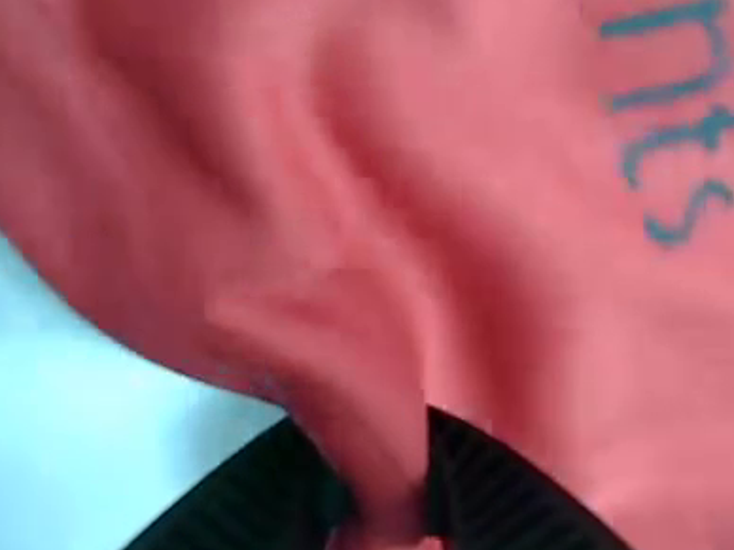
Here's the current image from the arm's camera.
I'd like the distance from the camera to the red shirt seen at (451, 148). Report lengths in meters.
approx. 0.109 m
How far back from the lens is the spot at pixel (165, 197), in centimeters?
approx. 11.0 cm
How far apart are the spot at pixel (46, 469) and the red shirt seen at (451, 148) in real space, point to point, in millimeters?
approx. 83 mm
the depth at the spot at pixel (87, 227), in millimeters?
approx. 113 mm
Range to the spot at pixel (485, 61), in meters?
approx. 0.104 m
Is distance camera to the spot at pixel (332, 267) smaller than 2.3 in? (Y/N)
N
